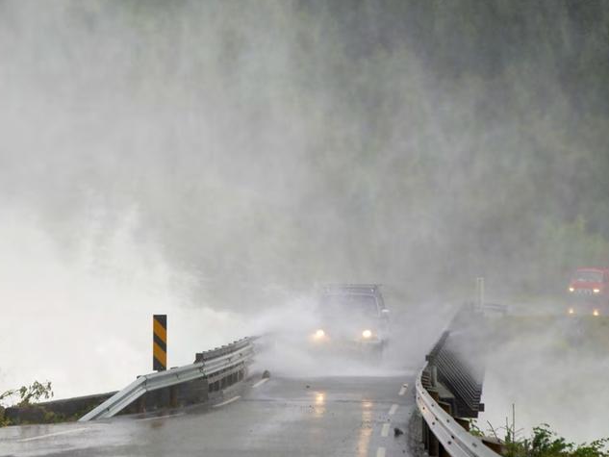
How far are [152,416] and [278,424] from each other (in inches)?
115

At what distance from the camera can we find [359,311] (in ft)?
108

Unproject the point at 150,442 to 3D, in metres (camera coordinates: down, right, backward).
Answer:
(2.65, -1.91, -14.59)

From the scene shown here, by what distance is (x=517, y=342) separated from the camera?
1647 inches

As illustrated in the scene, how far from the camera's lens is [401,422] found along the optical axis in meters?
18.4

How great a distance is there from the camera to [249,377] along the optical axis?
29.6 m

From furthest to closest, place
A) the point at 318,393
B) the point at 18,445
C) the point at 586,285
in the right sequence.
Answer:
the point at 586,285 → the point at 318,393 → the point at 18,445

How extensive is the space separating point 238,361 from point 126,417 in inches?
299

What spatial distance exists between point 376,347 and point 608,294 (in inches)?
1100

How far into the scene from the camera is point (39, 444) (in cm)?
1428

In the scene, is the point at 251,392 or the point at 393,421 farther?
the point at 251,392

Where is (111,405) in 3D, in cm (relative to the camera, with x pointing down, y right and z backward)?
(284, -310, -1883)

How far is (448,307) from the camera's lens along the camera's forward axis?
64.8 metres

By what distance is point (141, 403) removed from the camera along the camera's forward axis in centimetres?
2023

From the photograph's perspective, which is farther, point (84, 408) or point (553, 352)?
point (553, 352)

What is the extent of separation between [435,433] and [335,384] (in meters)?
15.4

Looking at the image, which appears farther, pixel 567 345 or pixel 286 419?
pixel 567 345

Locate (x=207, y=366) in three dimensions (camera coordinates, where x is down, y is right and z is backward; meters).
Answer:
(2.66, -1.88, -22.67)

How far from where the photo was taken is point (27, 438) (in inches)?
595

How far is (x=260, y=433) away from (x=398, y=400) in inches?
282

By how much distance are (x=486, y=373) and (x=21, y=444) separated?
82.7ft

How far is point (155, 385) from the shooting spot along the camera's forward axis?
65.7 feet

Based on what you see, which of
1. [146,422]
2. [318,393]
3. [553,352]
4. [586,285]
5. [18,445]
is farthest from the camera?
[586,285]
